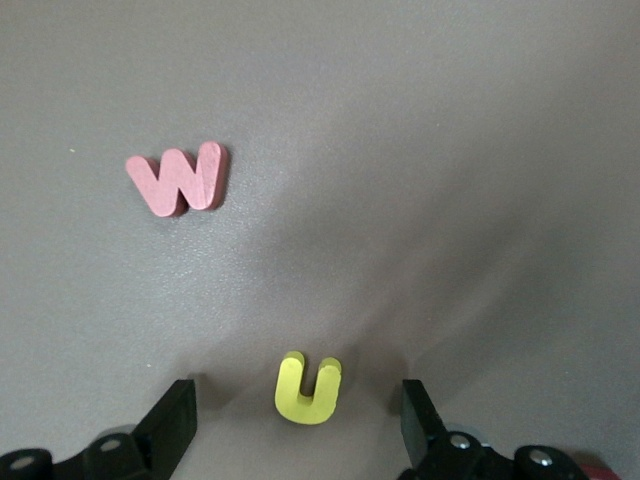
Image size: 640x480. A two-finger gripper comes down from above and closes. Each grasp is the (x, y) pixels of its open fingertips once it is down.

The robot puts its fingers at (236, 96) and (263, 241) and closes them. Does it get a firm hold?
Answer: No

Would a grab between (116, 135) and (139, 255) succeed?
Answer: No

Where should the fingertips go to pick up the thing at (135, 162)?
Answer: [[172, 123], [197, 243]]

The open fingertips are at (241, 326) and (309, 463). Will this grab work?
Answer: No

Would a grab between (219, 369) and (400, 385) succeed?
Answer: Yes

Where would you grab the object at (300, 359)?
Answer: [[251, 380], [366, 390]]

